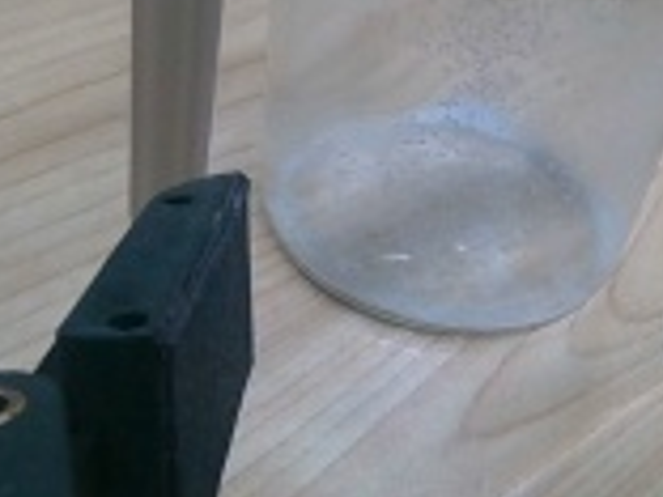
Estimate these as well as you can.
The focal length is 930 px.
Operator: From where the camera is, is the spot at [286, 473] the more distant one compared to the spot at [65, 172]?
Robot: no
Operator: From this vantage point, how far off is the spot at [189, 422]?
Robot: about 7.8 cm
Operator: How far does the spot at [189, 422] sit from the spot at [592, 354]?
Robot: about 11.6 cm
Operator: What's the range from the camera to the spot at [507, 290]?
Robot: about 16.9 cm
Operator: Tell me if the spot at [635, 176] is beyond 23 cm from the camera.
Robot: no
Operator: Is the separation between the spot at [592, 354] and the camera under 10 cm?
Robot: no
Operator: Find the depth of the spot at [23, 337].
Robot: about 16.8 cm
